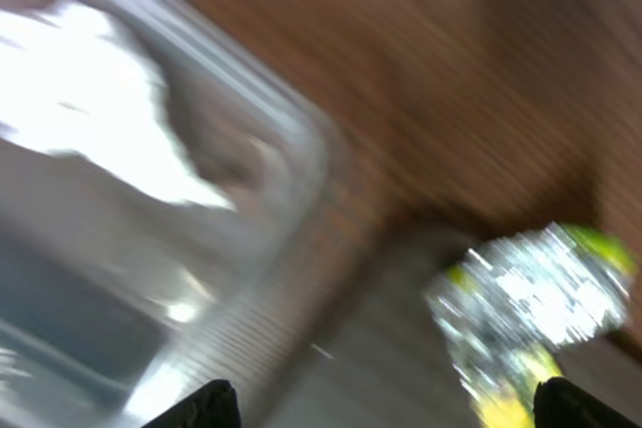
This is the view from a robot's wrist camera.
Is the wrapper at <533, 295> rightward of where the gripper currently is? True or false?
true
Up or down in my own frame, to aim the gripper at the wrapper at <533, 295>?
It's down in the gripper's frame.
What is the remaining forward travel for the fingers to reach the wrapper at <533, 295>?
Around 118 millimeters to go.
